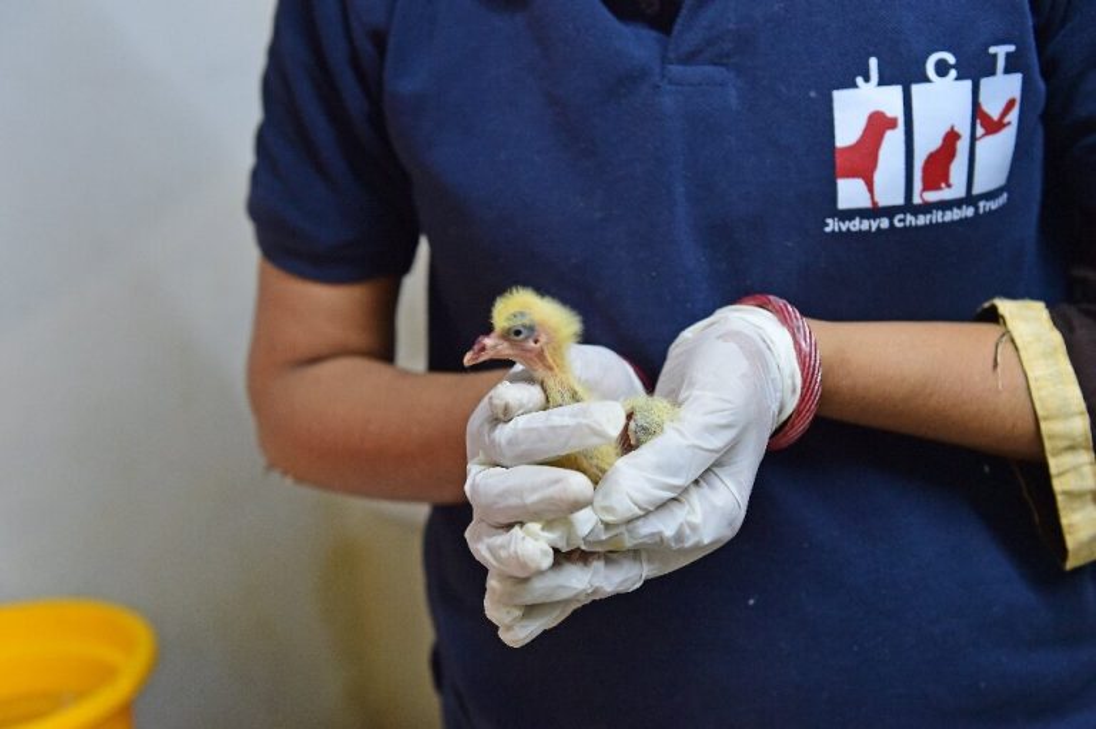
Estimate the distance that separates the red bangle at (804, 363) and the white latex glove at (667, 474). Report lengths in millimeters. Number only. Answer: 120
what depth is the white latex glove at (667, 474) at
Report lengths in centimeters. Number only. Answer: 72.2
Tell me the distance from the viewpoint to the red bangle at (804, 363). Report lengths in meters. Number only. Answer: 0.805
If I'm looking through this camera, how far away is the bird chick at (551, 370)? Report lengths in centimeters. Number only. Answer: 76.4
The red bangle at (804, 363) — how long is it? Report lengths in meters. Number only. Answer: 0.066
